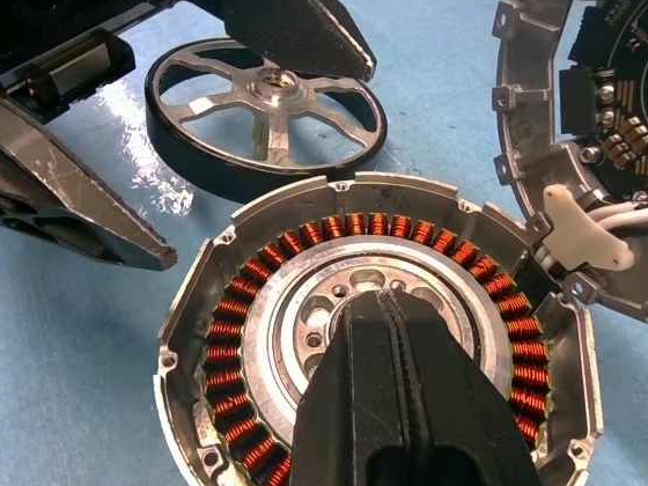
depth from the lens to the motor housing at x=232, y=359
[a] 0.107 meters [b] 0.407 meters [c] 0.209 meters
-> [a] 0.107 meters
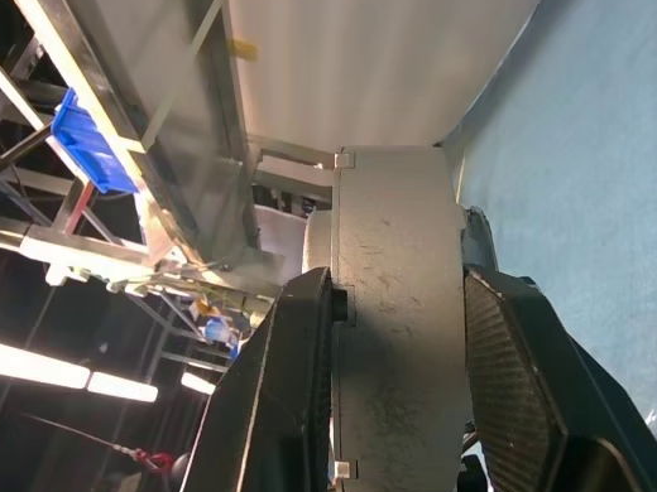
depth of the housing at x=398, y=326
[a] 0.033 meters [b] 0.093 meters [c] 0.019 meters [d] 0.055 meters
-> [b] 0.093 meters
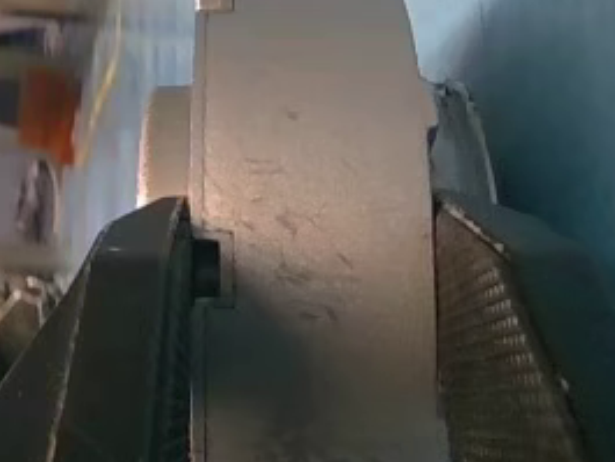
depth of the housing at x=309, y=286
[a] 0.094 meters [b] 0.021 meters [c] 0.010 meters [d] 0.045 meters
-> [a] 0.094 meters
